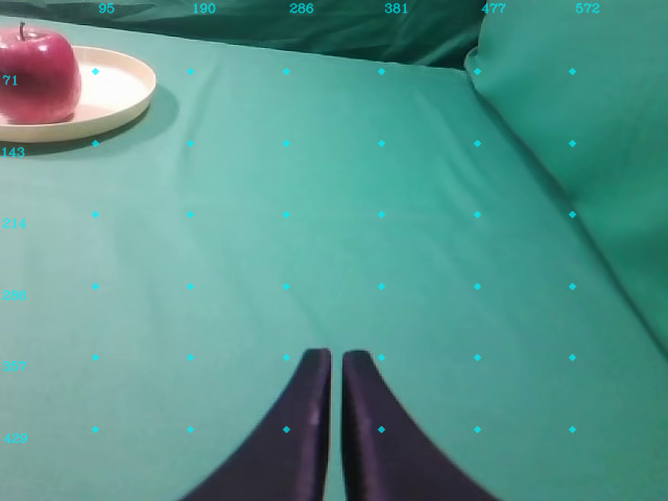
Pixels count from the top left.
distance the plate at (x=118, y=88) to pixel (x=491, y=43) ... 35.3cm.
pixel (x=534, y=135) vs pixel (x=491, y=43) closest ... Pixel (x=534, y=135).
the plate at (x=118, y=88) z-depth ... 53.4cm.
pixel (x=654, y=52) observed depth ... 40.0cm.
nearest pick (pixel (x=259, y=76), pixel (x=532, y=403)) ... Pixel (x=532, y=403).
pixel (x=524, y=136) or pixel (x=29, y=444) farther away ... Pixel (x=524, y=136).
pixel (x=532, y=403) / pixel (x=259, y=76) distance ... 40.2cm.
